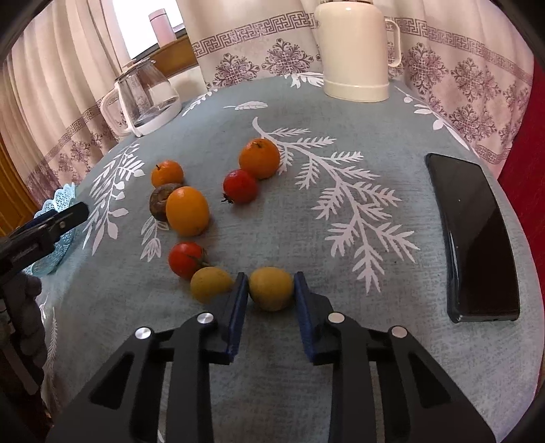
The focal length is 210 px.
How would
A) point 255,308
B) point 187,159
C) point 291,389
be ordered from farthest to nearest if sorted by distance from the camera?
point 187,159
point 255,308
point 291,389

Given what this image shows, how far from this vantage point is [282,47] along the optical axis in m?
0.408

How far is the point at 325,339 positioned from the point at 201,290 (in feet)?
0.261

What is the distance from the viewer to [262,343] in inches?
4.19

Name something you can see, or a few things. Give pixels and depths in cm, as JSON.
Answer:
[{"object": "smooth yellow fruit", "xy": [271, 288], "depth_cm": 10.9}]

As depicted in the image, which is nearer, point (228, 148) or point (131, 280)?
point (131, 280)

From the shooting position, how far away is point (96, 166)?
1.309ft

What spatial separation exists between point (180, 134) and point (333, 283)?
1.177 ft

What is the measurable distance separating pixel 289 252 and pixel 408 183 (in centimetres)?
12.3

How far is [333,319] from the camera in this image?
2.93 inches

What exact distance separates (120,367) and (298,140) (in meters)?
0.245

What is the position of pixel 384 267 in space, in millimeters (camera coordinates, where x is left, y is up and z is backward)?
(-72, -27, -118)

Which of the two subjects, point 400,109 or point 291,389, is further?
point 400,109

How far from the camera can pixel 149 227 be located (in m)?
0.195

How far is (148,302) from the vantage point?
13.8 cm

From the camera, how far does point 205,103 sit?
1.388 ft

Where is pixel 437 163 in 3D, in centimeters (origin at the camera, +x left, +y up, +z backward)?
(-16.4, 6.1, -15.1)

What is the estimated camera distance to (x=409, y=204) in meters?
0.142
